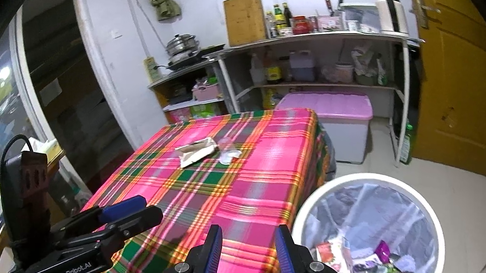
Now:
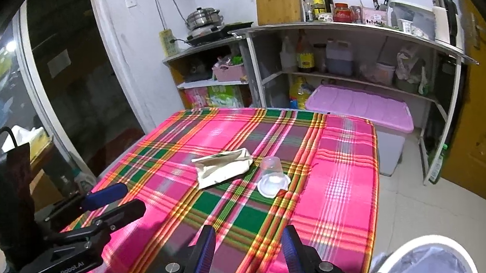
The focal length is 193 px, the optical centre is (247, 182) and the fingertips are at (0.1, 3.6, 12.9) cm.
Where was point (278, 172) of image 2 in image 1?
[233, 150]
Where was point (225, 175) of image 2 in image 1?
[199, 156]
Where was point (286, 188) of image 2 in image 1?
[238, 157]
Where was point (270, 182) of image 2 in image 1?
[227, 156]
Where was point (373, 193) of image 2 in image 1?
[301, 151]
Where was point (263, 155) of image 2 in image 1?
[225, 143]
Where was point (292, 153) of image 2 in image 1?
[245, 138]
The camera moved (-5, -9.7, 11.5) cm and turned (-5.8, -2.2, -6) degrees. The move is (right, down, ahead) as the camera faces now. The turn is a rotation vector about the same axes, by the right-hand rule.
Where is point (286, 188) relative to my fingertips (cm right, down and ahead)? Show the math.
Match in image 1: (238, 157)
Lens distortion: small
Without the rotation = (238, 157) rotated by (5.8, 2.2, 6) degrees = (249, 136)
Shift in y = 136 - 188 = -52 px
Pixels from centre = 136 - 182 = -46 px
Depth = (focal length · move down - pixels from centre · move ahead) / shift = (193 · (-9.7) - (-46) · 11.5) / (-52) = (-1872.1 - (-529)) / (-52) = -1343.1 / (-52) = 25.8 cm
Right of the camera = (x - centre x) · depth / focal length = (286 - 247) · 25.8 / 193 = 5.2 cm
Down from the camera = (y - centre y) · depth / focal length = (188 - 182) · 25.8 / 193 = 0.8 cm
Offset = (right, down, depth) - fingertips = (5.2, 0.8, 25.8) - (0.1, 3.6, 12.9) = (5.1, -2.8, 12.9) cm
Between the fingers? no
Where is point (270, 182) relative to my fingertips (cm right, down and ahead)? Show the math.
Match in image 1: (227, 156)
Lens distortion: small
Without the rotation = (227, 156) rotated by (5.8, 2.2, 6) degrees = (238, 134)
Shift in y = 134 - 182 = -48 px
Pixels from centre = 134 - 182 = -48 px
Depth = (focal length · move down - pixels from centre · move ahead) / shift = (193 · (-9.7) - (-48) · 11.5) / (-48) = (-1872.1 - (-552)) / (-48) = -1320.1 / (-48) = 27.5 cm
Right of the camera = (x - centre x) · depth / focal length = (270 - 247) · 27.5 / 193 = 3.3 cm
Down from the camera = (y - centre y) · depth / focal length = (182 - 182) · 27.5 / 193 = 0.0 cm
Offset = (right, down, depth) - fingertips = (3.3, 0.0, 27.5) - (0.1, 3.6, 12.9) = (3.2, -3.6, 14.6) cm
Between the fingers? no
